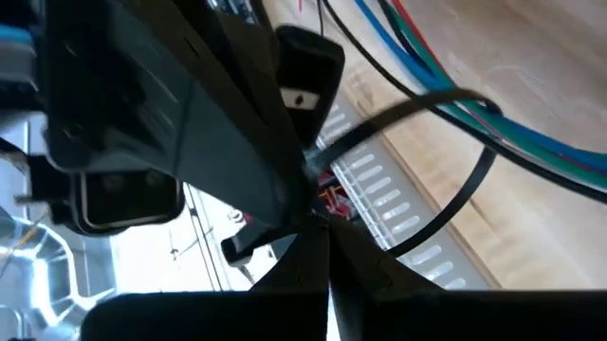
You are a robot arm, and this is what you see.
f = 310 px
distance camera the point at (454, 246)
9.4 inches
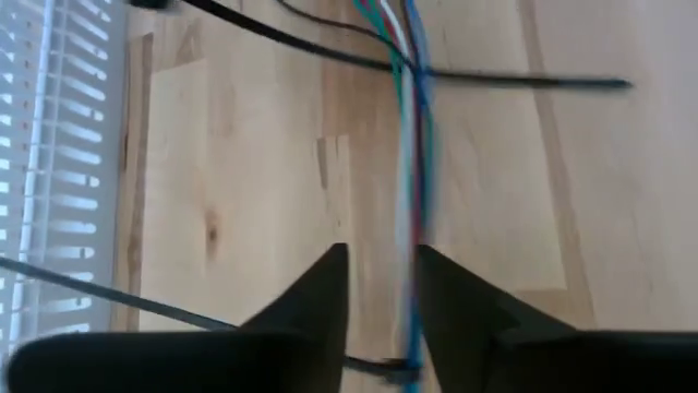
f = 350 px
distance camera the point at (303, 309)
2.6 inches
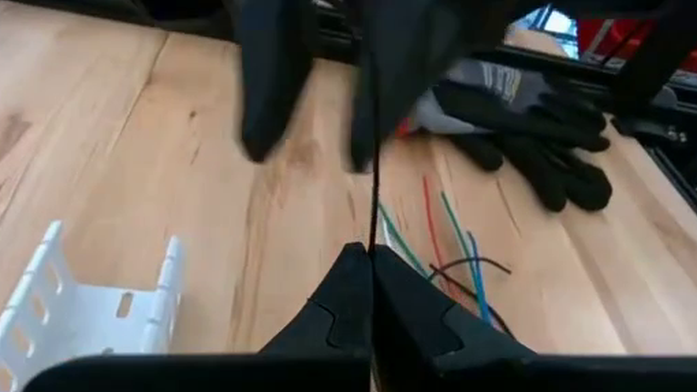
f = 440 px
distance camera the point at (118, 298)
8.0 inches
